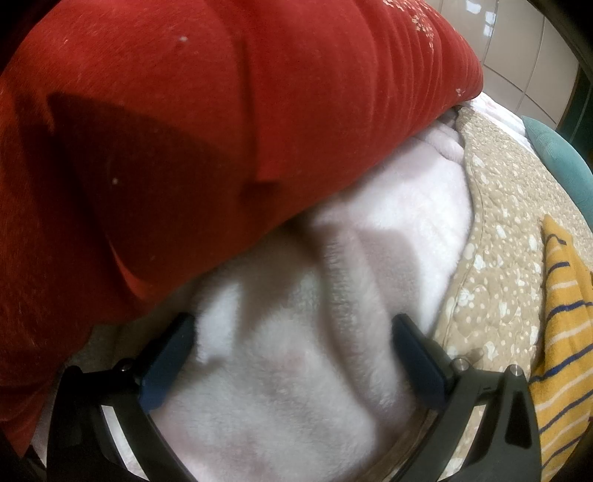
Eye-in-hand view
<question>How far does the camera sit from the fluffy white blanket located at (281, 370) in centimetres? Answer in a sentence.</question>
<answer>From where the picture was taken, the fluffy white blanket located at (281, 370) is about 7.0 centimeters away.</answer>
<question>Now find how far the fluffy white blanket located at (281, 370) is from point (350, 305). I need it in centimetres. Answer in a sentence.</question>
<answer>A straight line from point (350, 305) to the fluffy white blanket located at (281, 370) would be 3.3 centimeters long.</answer>
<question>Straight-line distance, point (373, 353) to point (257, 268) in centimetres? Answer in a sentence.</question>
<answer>The vector from point (373, 353) to point (257, 268) has a length of 5.4 centimeters.</answer>
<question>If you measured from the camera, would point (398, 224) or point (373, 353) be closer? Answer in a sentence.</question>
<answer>In this photo, of point (398, 224) and point (373, 353), the one closer to the camera is point (373, 353).</answer>
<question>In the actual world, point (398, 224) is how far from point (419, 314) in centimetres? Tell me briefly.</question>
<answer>Straight-line distance, point (398, 224) to point (419, 314): 4.6 centimeters.</answer>
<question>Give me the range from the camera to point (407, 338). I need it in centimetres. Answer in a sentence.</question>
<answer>The distance from the camera to point (407, 338) comes out to 7.4 centimeters.</answer>
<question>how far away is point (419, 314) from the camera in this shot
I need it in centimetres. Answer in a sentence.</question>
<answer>From where the picture was taken, point (419, 314) is about 8.1 centimeters away.</answer>
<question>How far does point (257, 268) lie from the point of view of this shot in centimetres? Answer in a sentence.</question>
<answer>In camera coordinates, point (257, 268) has a depth of 8.6 centimeters.</answer>
